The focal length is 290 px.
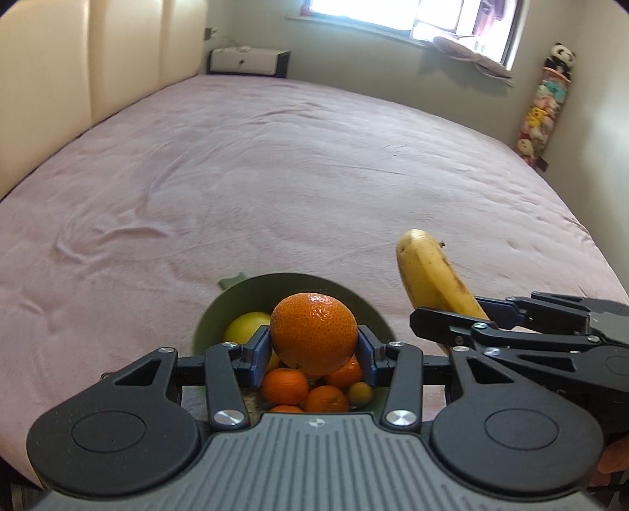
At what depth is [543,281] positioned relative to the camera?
1.663ft

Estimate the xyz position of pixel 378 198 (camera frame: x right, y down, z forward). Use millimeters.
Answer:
(132, -138, 608)

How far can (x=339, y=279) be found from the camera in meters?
0.422

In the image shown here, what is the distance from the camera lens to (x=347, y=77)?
6.251ft

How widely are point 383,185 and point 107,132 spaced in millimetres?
848

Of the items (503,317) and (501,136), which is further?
(501,136)

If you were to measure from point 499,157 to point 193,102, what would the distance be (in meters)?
1.333

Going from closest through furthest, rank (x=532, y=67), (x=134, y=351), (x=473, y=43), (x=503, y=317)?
(x=503, y=317)
(x=134, y=351)
(x=532, y=67)
(x=473, y=43)

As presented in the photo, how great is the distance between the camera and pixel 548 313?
138 mm

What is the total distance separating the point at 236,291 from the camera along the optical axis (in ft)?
0.955

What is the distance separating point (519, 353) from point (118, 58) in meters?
1.248

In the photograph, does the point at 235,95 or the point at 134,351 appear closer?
the point at 134,351

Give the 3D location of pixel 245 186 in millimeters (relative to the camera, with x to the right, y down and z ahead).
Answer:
(-140, -152, 556)

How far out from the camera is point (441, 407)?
30.0 cm

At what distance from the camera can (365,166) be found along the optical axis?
708 mm

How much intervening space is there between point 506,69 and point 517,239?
201.7 centimetres

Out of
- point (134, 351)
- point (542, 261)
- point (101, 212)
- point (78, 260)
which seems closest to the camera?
point (134, 351)

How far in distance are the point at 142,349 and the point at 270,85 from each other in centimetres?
136.6

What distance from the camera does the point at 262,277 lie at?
305 mm

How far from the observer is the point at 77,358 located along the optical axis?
25.2cm

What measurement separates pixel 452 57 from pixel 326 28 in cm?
95.3

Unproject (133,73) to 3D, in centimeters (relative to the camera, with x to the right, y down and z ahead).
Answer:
(-71.7, -74.4, 80.0)
